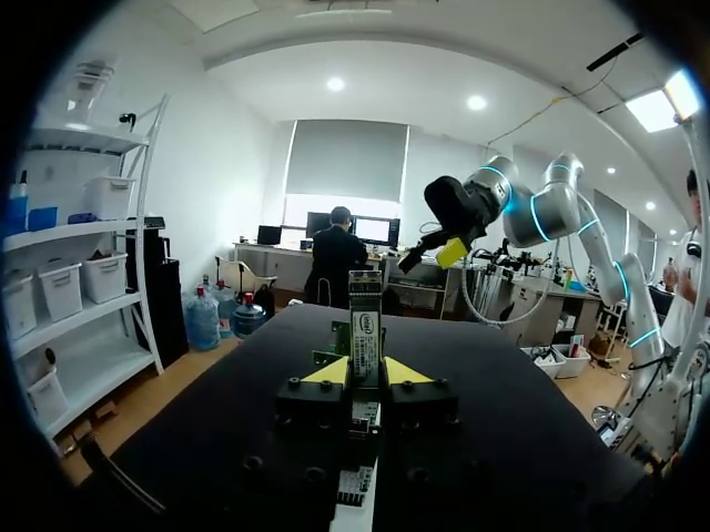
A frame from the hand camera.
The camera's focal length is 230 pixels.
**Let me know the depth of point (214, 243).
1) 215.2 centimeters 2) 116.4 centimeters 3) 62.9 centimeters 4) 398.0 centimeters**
1

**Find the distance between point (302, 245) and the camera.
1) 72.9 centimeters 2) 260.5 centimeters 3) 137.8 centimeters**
2

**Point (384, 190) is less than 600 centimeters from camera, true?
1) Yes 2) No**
1

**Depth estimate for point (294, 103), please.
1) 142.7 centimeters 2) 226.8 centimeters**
2

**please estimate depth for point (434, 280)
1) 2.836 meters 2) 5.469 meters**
1

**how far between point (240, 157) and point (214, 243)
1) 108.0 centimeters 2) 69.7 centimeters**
1

